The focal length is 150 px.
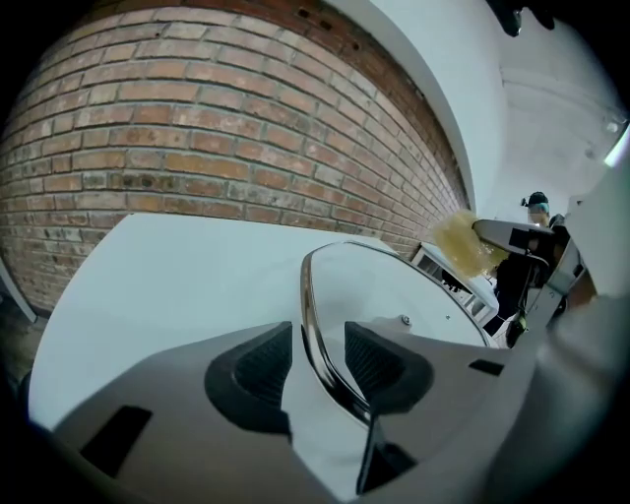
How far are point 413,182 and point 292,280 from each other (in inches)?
33.14

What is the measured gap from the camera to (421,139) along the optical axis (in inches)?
21.26

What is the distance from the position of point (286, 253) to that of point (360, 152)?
18.04 inches

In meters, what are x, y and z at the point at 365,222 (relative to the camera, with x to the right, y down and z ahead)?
(0.236, -0.131, 0.693)

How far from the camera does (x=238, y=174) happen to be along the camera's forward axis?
1.154ft

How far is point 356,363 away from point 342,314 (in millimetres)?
132

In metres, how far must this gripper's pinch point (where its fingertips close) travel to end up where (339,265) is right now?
0.21

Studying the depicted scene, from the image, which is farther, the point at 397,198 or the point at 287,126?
the point at 397,198

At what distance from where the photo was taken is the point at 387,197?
2.165 ft

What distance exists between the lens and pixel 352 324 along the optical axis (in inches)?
3.58

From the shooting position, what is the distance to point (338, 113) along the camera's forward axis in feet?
1.18

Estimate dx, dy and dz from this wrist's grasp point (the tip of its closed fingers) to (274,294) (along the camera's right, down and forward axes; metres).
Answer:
(-0.067, 0.009, 0.087)

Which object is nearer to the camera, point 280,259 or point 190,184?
point 280,259

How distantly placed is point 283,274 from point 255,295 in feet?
0.21

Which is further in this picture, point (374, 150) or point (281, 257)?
point (374, 150)

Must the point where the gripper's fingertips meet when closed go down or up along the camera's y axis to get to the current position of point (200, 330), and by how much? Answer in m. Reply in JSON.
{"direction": "down", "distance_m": 0.029}

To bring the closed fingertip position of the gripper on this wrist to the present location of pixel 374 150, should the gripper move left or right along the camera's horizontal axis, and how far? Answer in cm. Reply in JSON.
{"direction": "right", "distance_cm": 21.2}

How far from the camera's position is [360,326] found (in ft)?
0.28

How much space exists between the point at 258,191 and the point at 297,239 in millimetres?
199

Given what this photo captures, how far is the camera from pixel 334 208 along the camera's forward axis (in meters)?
0.56

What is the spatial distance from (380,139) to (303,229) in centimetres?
46.5

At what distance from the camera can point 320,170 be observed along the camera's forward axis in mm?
452

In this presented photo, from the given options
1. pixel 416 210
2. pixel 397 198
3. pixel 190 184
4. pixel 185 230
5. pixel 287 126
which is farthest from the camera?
pixel 416 210

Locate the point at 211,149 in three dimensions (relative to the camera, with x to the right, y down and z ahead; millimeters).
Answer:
(-263, -252, 282)

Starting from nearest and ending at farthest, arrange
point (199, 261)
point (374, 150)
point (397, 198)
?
1. point (199, 261)
2. point (374, 150)
3. point (397, 198)

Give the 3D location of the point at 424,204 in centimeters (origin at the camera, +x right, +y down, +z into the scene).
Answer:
(73.6, -31.3, 86.2)

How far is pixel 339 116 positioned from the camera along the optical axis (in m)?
0.37
